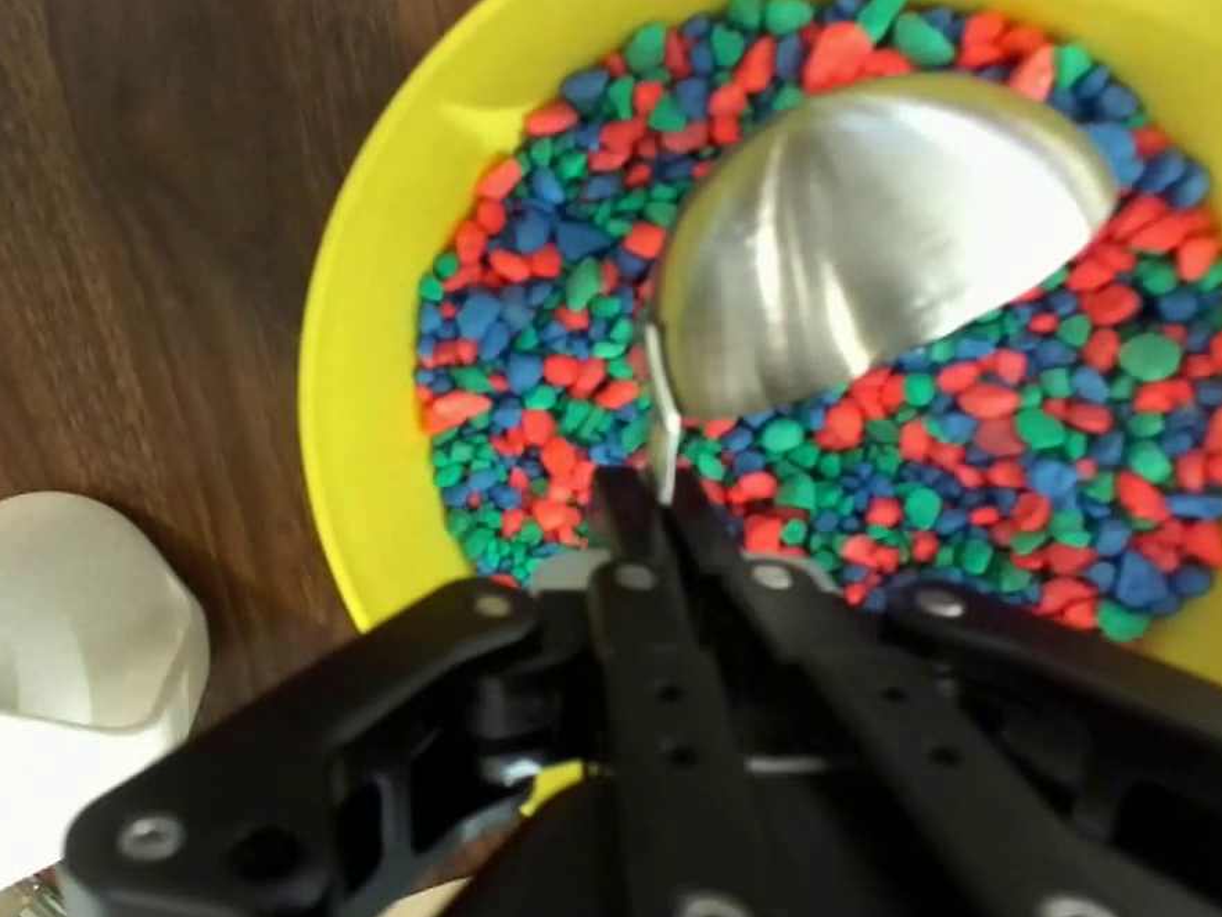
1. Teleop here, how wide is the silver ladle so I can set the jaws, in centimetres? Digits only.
3.5
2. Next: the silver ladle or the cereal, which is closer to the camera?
silver ladle
